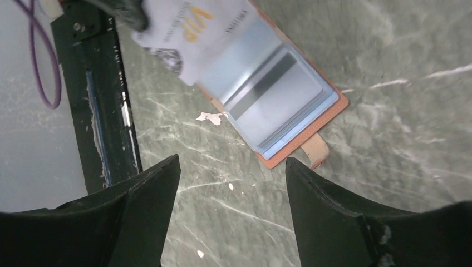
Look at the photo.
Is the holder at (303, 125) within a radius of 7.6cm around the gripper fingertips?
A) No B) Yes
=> A
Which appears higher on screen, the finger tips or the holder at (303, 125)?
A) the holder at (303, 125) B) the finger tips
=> A
